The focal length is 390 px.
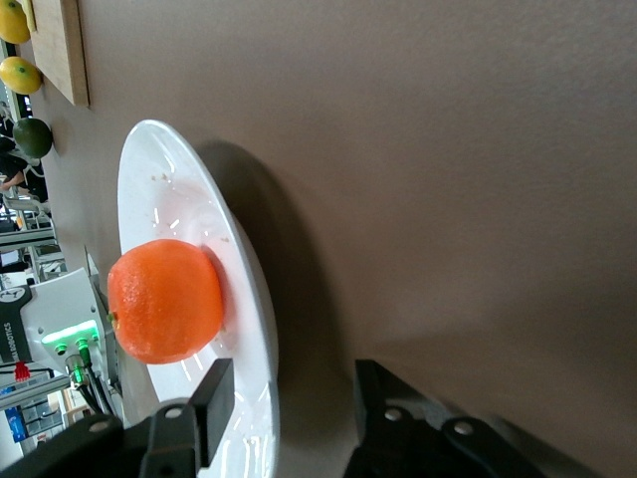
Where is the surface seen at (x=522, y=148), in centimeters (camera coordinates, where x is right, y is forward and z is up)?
(5.0, 9.5, 2.3)

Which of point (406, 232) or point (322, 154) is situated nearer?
point (406, 232)

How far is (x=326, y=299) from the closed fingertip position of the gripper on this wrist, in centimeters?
3.7

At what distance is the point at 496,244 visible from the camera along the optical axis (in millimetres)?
104

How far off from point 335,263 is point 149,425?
8.5 cm

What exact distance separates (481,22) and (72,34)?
50.2 centimetres

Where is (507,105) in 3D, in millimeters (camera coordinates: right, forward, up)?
(46, 95, 34)

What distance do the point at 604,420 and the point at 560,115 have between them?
0.239ft

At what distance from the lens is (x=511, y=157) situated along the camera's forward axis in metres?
0.10

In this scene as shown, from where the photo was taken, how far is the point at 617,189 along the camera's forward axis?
0.266 feet

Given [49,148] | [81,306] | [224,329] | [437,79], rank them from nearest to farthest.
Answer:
[437,79] → [224,329] → [81,306] → [49,148]

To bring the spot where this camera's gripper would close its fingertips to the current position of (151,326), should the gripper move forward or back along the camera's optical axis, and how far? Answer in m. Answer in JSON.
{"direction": "forward", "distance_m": 0.043}

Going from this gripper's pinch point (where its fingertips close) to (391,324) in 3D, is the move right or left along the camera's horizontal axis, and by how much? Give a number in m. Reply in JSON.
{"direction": "right", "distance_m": 0.036}

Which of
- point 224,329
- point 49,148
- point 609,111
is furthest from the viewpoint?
point 49,148

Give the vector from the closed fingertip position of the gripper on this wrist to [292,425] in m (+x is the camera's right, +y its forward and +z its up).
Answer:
(-0.005, 0.045, -0.041)

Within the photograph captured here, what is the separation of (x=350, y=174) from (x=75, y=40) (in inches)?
18.34

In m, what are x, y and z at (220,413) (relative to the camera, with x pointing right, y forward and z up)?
(-0.037, 0.141, -0.064)

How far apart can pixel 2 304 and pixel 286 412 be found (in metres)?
0.61

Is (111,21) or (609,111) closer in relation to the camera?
(609,111)

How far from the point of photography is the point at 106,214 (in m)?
0.50

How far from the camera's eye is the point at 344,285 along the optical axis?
155mm

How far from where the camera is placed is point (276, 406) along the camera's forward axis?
0.486 ft

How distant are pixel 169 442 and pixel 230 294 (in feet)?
0.43

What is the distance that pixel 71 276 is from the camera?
2.200 feet

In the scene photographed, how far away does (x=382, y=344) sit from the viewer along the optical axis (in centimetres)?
14.4

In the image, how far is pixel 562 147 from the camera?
0.288 ft

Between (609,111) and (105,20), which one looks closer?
(609,111)
